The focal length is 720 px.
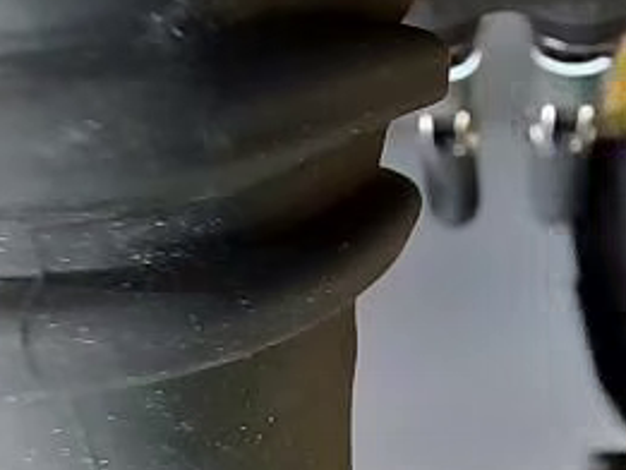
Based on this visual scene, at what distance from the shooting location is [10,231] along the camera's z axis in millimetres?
63

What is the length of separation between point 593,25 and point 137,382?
0.350 feet

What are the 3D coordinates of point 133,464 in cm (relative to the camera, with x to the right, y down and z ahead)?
(-1.7, 2.2, 7.1)

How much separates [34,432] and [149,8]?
40 millimetres

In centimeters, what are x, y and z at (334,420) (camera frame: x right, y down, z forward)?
(0.2, 2.0, 7.7)

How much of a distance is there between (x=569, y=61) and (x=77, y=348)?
12.3cm

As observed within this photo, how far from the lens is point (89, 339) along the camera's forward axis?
6.3cm

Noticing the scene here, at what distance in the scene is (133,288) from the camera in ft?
0.207

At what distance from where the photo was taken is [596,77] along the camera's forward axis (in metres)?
0.158

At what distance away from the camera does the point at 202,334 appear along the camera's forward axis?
6.2cm

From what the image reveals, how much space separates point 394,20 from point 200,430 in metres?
0.042

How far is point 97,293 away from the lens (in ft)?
0.208

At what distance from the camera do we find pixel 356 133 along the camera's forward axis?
65 millimetres

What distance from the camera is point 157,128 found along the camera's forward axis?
54 mm

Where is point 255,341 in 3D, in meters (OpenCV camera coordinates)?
(-0.005, 0.009, 0.064)

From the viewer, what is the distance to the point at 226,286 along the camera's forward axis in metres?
0.063

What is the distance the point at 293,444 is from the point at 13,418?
0.025 metres
